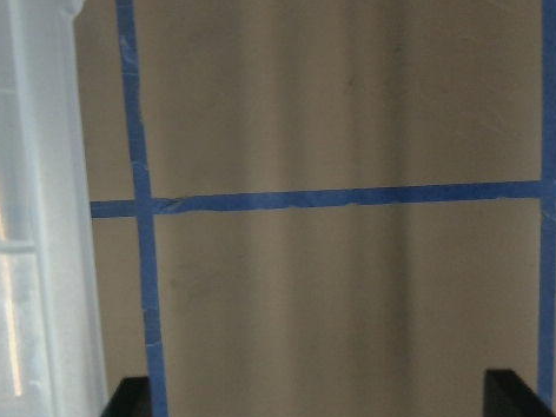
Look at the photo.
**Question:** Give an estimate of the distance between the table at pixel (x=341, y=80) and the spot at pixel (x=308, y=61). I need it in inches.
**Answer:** 0.8 in

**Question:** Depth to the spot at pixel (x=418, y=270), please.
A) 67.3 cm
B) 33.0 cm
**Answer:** B

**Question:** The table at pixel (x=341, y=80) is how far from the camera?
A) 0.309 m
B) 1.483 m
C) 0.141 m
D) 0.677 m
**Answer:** A

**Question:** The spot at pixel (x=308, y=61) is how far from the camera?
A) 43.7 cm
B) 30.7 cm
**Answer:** B

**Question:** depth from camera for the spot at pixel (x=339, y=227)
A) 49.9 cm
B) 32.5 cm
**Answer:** B

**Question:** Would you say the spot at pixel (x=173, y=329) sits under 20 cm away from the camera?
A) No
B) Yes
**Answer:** A

